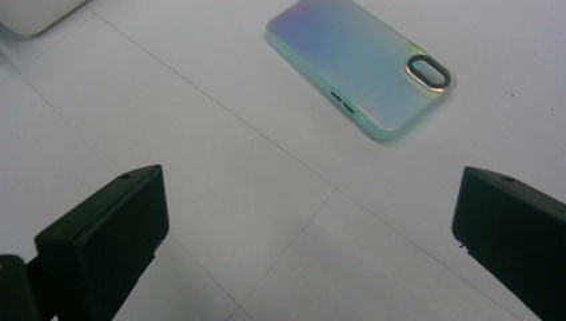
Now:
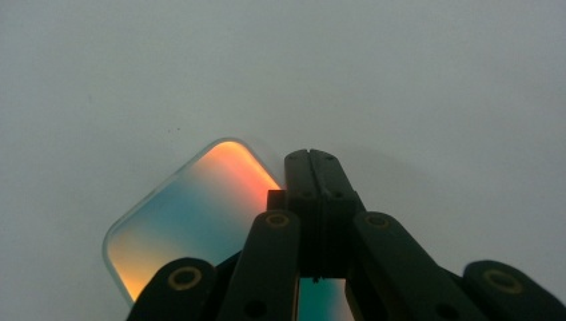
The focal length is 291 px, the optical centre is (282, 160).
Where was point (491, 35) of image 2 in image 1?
out of view
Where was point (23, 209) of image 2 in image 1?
[221, 25]
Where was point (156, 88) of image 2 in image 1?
out of view
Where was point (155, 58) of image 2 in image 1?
out of view
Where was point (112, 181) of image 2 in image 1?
[265, 13]
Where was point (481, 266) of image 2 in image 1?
on the gripper
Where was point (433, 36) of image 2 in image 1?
out of view
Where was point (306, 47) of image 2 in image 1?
out of view
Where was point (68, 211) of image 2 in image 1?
[244, 25]
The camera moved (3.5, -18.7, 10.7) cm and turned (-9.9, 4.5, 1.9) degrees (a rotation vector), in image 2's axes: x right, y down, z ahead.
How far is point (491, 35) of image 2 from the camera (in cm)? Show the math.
Match in image 1: out of view, so can't triangulate
Depth by eye: about 13.6 cm
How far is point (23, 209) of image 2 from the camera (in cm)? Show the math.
Match in image 1: (221, 25)
Lens distortion: small
With the camera's turn undone = (221, 25) rotated by (9.9, -4.5, -1.9) degrees = (183, -43)
Shift in y = -43 - 209 = -252 px
Pixels from centre = -43 - 160 = -203 px
Depth = (focal length * move down - pixels from centre * move ahead) / shift = (291 * (-18.7) - (-203) * 10.7) / (-252) = (-5441.7 - (-2172.1)) / (-252) = -3269.6 / (-252) = 13.0 cm
